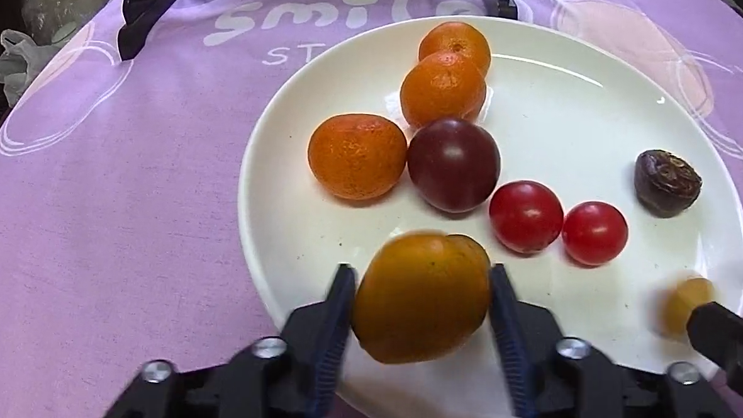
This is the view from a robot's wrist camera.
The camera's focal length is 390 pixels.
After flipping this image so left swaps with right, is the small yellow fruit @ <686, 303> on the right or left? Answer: left
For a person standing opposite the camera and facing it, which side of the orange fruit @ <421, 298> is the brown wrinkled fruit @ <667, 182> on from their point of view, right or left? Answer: left
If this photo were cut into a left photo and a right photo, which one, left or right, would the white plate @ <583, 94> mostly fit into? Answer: right
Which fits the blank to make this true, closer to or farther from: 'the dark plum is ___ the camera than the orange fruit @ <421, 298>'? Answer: farther from
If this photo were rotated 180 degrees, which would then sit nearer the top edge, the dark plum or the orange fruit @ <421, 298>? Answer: the orange fruit
